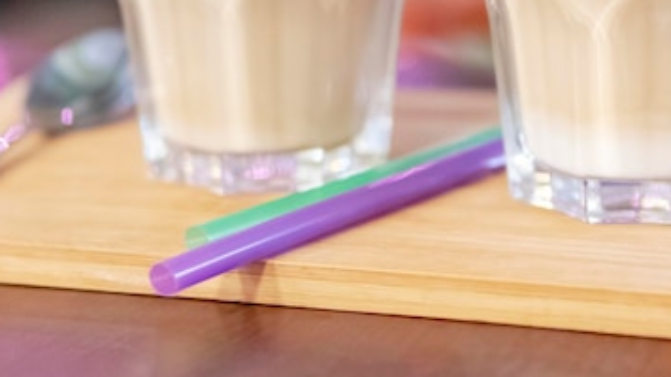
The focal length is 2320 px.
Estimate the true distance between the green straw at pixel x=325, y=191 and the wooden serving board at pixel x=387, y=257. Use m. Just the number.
0.037
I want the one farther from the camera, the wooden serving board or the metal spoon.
metal spoon
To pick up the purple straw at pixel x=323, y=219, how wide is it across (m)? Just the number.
0.007
